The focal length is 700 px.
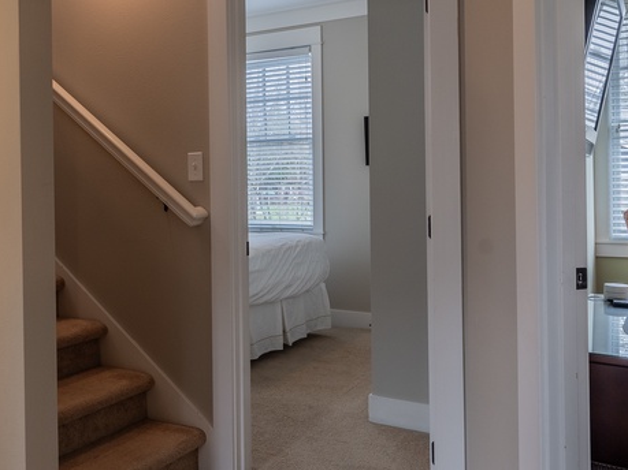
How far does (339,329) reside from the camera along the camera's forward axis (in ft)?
19.1

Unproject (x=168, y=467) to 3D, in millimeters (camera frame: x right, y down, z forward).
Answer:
(-547, 848, 2540)

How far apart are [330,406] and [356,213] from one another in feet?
7.96

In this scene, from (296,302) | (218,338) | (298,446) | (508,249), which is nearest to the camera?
(508,249)

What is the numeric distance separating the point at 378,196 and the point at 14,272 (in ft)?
6.80

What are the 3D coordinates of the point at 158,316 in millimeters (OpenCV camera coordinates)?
(-644, 325, 2762)

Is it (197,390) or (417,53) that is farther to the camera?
(417,53)

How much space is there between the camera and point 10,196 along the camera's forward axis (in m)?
1.69

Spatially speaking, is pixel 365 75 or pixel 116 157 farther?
pixel 365 75

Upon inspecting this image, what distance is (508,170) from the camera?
6.50ft

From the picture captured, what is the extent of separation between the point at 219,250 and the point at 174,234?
222 mm

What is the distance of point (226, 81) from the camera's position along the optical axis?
2.54 meters

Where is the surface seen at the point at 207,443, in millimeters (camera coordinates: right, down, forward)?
(-432, 803, 2709)

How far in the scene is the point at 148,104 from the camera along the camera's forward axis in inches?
108

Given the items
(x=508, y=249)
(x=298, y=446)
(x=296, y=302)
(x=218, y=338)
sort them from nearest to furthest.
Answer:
(x=508, y=249), (x=218, y=338), (x=298, y=446), (x=296, y=302)

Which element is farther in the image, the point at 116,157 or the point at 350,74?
the point at 350,74

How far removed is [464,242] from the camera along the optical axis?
7.33 feet

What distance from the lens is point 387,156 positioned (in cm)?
339

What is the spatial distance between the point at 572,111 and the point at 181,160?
1.43 metres

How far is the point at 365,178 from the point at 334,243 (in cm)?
62

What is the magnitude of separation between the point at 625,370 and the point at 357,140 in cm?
384

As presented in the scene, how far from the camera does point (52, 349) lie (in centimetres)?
180

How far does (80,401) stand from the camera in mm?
2411
